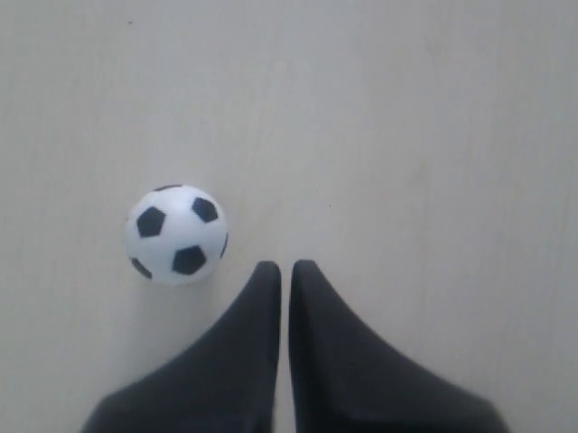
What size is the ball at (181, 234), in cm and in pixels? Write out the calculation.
Actual span: about 3.3 cm
Edges: (125, 234), (228, 234)
Span in pixels = 228 - 125 = 103 px
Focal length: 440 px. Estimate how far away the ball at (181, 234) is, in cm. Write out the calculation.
Depth = focal length * actual span / span in pixels = 440 * 3.3 / 103 = 14.1 cm
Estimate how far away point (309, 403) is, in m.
0.074
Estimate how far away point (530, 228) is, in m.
0.172
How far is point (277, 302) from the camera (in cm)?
9.3
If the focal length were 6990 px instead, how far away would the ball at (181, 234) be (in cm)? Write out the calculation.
Depth = focal length * actual span / span in pixels = 6990 * 3.3 / 103 = 224.0 cm
